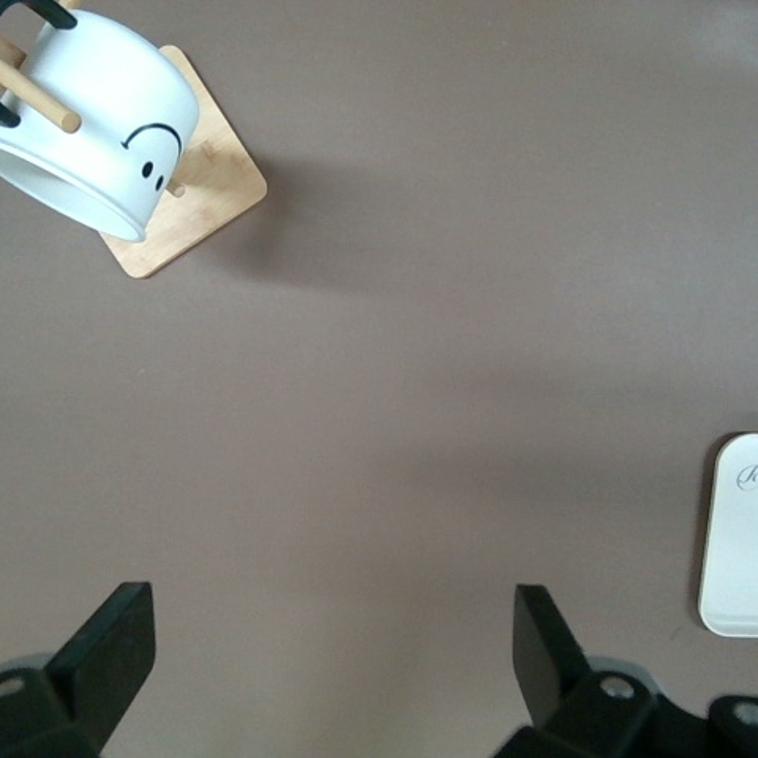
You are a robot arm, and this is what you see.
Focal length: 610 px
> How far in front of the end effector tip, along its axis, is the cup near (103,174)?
About 15.2 centimetres.
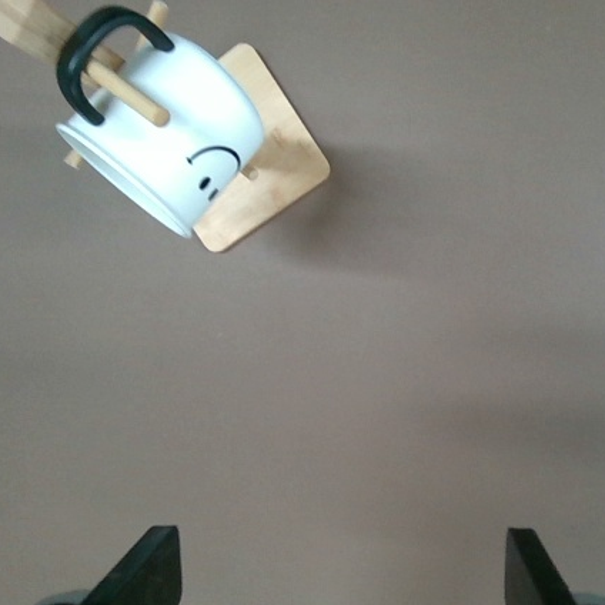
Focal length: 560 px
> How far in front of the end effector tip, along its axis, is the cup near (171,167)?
About 15.7 centimetres.
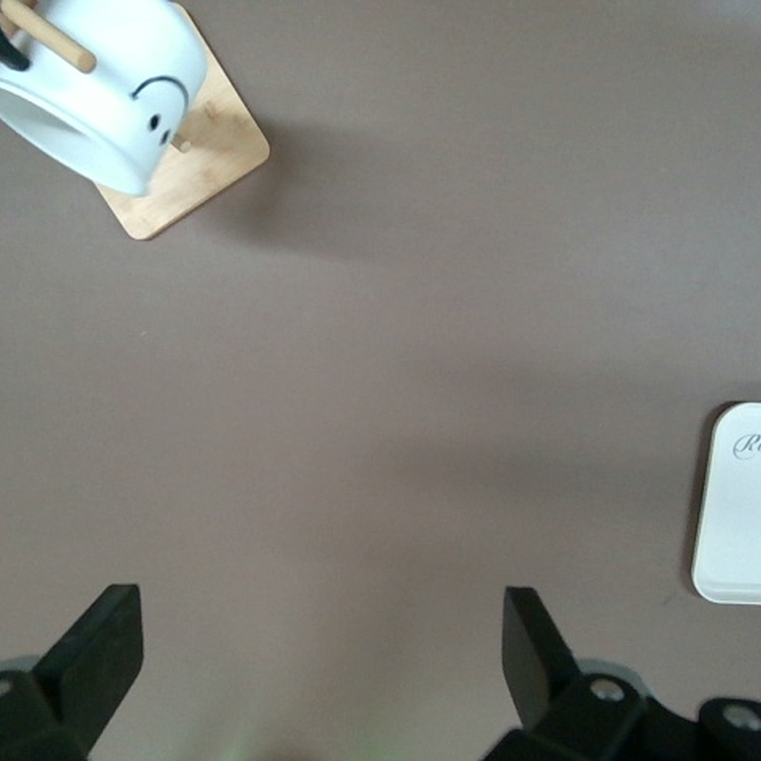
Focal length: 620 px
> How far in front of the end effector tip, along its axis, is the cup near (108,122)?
About 15.4 centimetres.
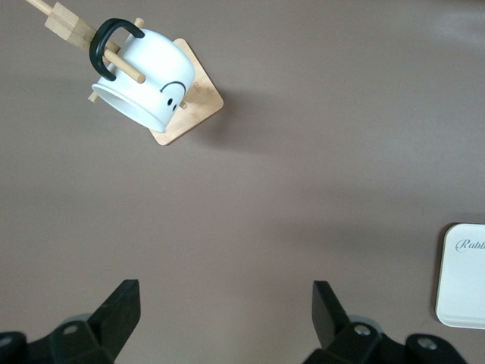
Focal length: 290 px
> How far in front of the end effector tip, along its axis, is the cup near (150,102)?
About 16.1 centimetres.
